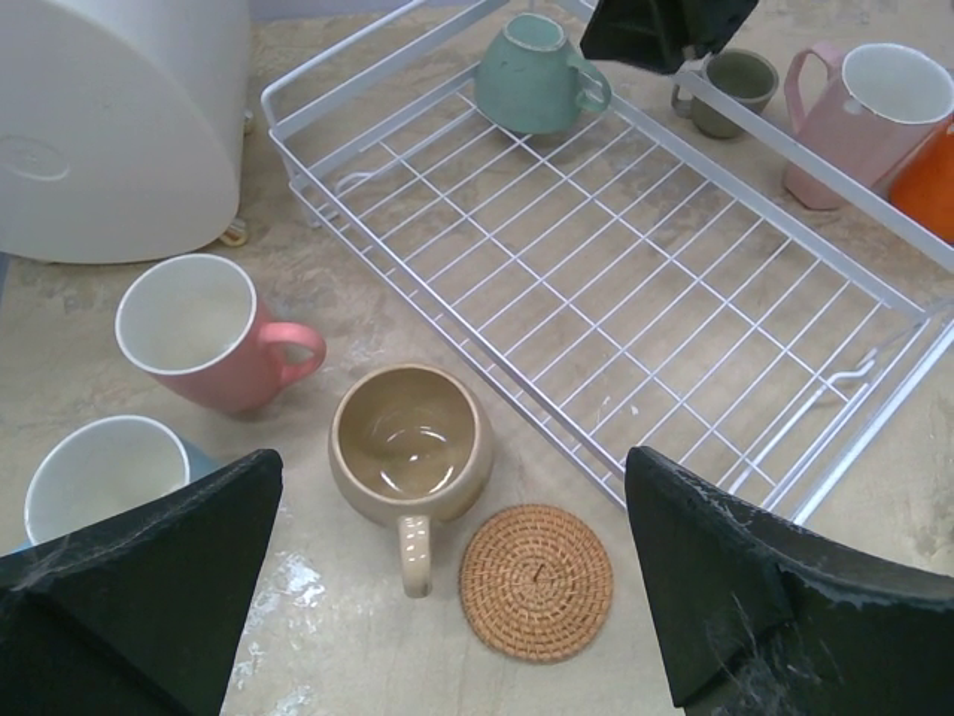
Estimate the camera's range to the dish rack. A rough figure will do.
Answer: 0.47 m
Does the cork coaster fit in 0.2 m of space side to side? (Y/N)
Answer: Y
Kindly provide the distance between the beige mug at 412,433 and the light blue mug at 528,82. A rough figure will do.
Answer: 0.28 m
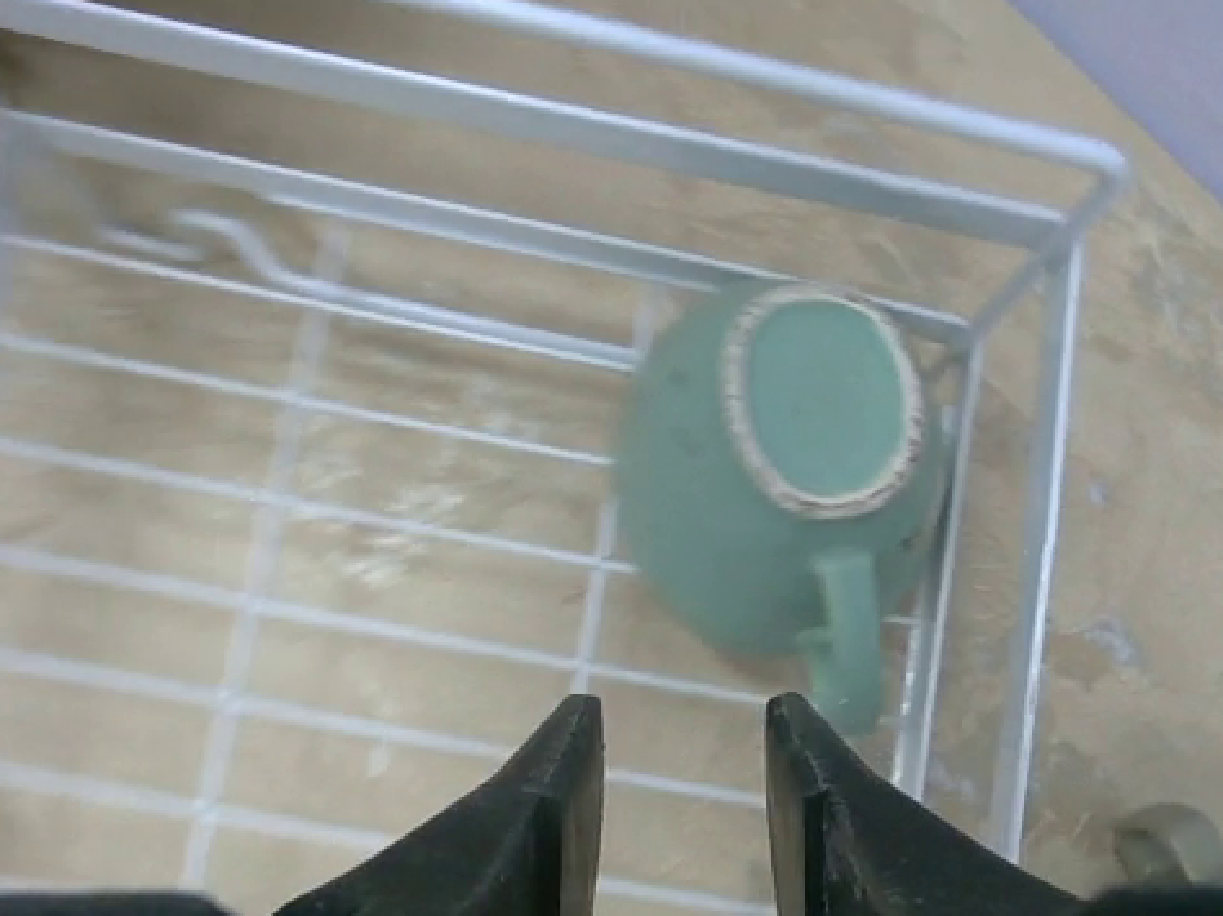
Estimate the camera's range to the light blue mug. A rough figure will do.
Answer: 0.21 m
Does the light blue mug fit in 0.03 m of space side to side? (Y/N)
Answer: N
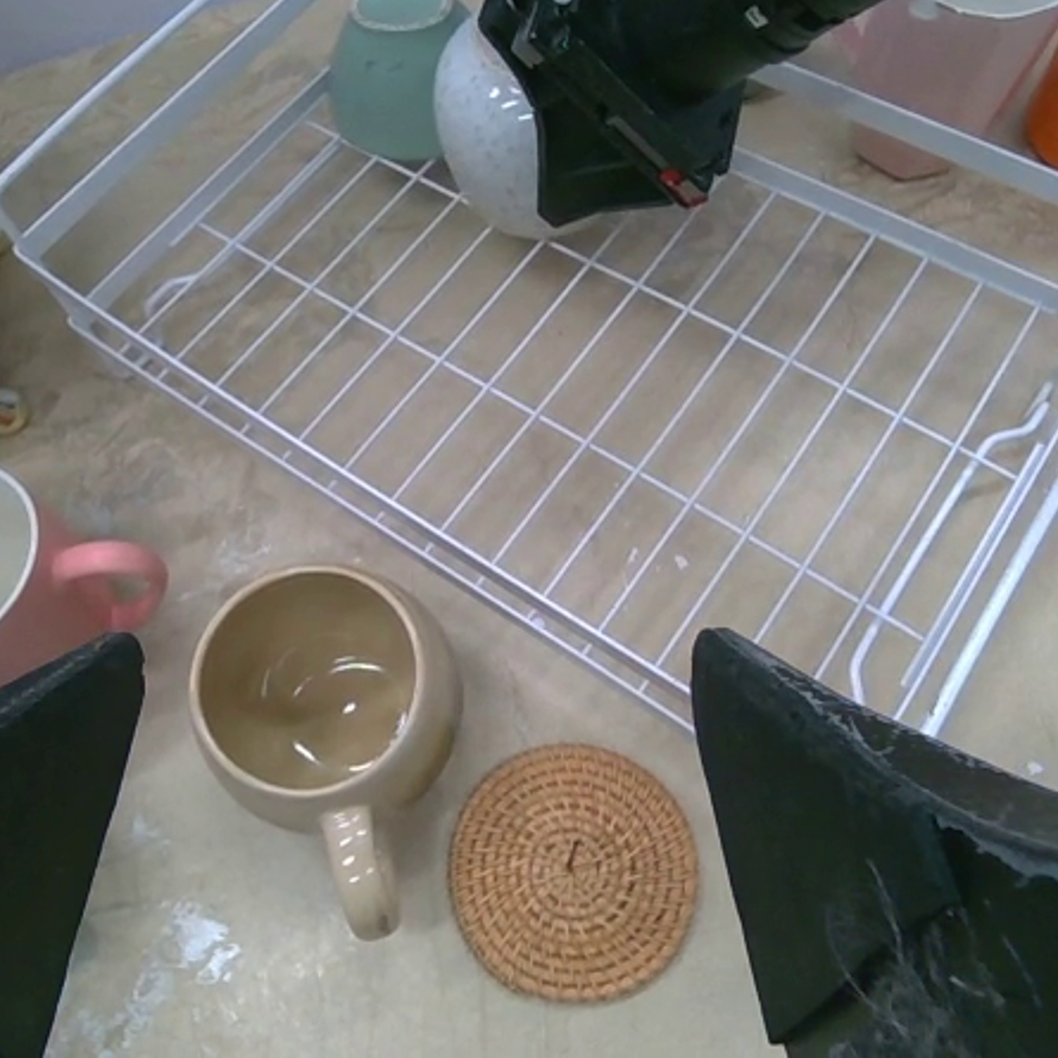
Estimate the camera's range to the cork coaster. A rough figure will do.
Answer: 0.37 m
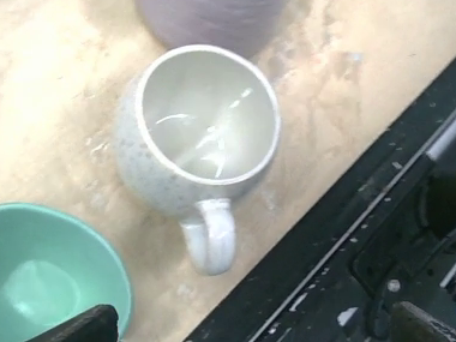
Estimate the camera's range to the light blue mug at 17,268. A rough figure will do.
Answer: 0.28 m
